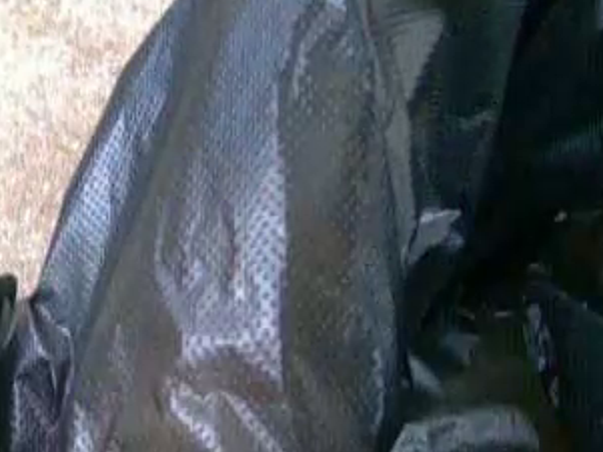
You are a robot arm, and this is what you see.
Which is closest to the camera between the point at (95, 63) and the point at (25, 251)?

The point at (25, 251).

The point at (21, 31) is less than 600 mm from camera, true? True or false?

True.

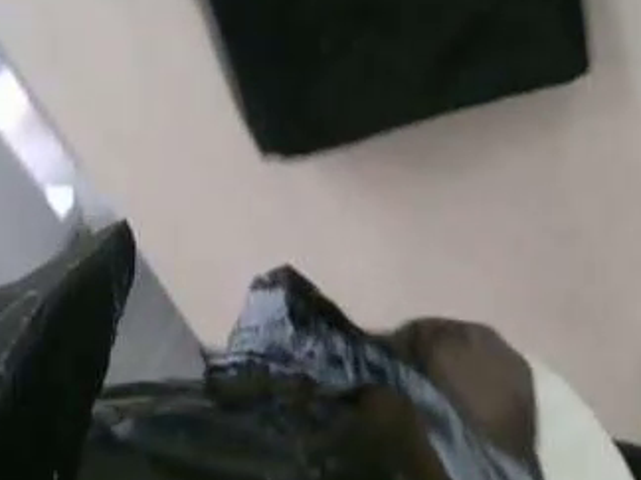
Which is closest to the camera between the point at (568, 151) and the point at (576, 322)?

The point at (568, 151).

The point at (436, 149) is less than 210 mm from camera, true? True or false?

False.

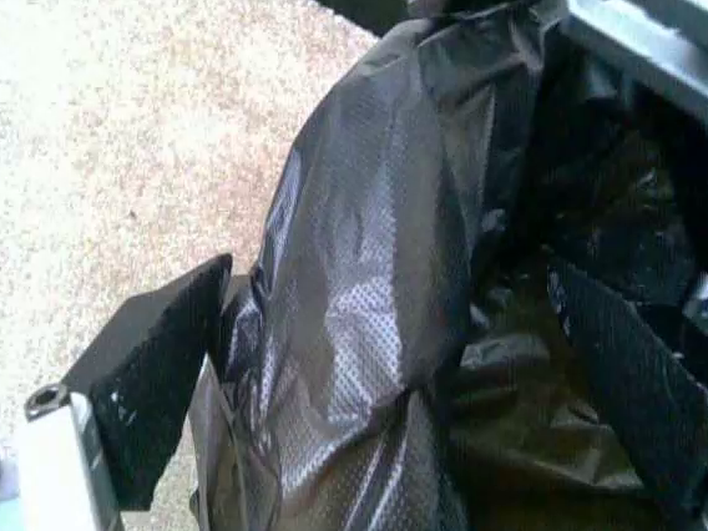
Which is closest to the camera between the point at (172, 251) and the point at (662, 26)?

The point at (662, 26).

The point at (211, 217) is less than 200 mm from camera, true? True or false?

False.

